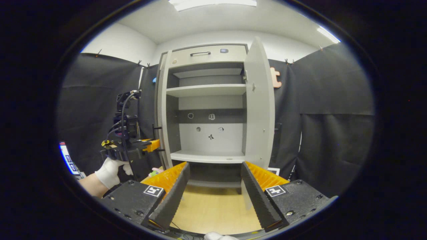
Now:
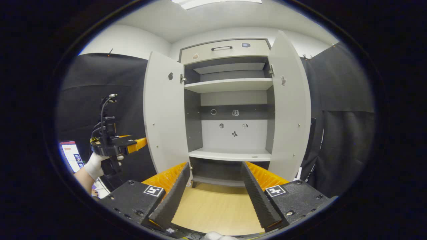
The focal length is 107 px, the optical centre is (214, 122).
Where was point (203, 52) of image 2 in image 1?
[182, 57]
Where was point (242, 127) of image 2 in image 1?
[218, 130]
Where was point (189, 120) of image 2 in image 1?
[169, 123]
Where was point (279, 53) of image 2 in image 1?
[252, 60]
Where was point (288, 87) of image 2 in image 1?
[257, 94]
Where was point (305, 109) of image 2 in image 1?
[268, 116]
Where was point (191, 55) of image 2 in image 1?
[171, 60]
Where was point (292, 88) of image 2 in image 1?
[260, 95]
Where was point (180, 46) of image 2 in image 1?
[164, 49]
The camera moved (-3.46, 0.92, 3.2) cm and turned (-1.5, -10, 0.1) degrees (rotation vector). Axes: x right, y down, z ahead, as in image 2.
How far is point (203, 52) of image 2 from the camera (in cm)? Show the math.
Same point in image 1: (182, 57)
Lens distortion: too large to triangulate
Estimated depth ~ 49.3 cm
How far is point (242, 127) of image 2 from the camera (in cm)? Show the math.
Same point in image 1: (218, 130)
Lens distortion: small
Corrected for the turn = (218, 130) rotated by (1.5, 10, -0.1) degrees = (237, 127)
Parallax in x = 237 - 242 = -5 px, too small to triangulate
Estimated depth ~ 81.9 cm
